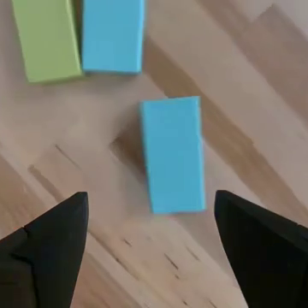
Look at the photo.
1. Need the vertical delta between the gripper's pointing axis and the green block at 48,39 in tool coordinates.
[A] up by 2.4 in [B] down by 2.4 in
[A] up by 2.4 in
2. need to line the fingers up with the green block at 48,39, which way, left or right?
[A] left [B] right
[A] left
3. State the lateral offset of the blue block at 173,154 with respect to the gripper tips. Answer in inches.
Right by 0.5 in
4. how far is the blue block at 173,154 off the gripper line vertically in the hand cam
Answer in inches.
Up by 0.2 in
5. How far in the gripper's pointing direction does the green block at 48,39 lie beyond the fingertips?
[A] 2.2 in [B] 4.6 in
[A] 2.2 in
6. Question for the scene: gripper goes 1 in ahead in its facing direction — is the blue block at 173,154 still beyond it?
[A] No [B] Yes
[B] Yes
